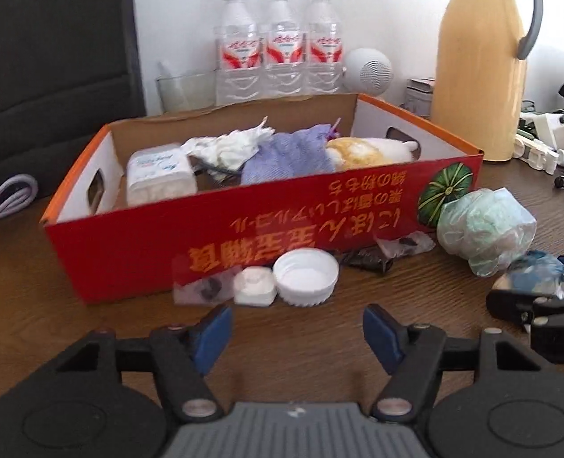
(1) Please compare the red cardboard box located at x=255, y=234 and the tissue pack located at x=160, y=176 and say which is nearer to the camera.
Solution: the red cardboard box
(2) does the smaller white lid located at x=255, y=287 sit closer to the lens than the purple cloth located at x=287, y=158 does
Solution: yes
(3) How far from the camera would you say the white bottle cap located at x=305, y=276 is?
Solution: 0.21 m
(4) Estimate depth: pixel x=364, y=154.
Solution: 0.27 m
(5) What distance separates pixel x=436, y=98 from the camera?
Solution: 0.43 m
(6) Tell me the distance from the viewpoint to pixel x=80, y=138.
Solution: 0.35 m
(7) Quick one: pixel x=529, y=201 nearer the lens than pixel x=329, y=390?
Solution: no
